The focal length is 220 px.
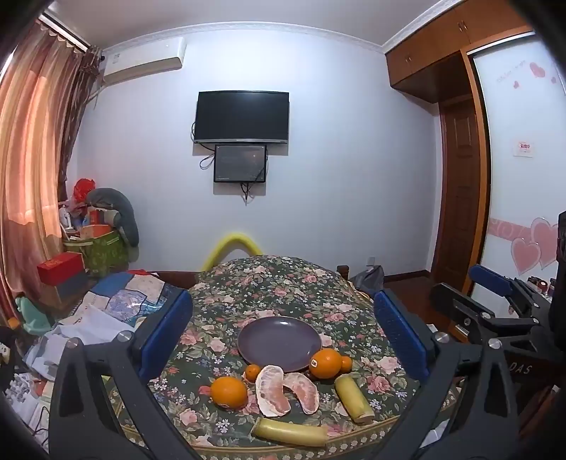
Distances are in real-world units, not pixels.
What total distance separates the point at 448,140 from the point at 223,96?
2246 mm

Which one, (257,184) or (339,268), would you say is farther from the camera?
(257,184)

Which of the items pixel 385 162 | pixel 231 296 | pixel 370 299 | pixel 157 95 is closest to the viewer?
pixel 231 296

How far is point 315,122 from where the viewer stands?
1648 millimetres

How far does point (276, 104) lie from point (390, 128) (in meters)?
1.119

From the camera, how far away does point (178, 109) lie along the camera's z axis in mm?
1442

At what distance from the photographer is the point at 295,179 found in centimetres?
171.9

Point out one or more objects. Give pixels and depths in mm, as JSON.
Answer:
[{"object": "empty purple plate", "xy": [279, 341], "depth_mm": 472}, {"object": "floral tablecloth", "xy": [283, 283], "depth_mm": 800}]

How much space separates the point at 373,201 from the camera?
6.145ft

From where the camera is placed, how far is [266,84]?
4.981 ft

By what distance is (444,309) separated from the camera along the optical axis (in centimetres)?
10.8

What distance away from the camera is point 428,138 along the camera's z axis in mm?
1850

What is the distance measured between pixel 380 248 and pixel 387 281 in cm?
40.2

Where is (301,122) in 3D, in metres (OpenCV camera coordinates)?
(0.146, -0.867, 1.632)

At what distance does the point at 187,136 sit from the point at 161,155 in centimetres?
26.7

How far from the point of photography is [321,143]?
1.692 metres

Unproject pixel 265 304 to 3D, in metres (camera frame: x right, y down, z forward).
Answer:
(-0.059, 0.244, 0.672)

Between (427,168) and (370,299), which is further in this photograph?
(427,168)
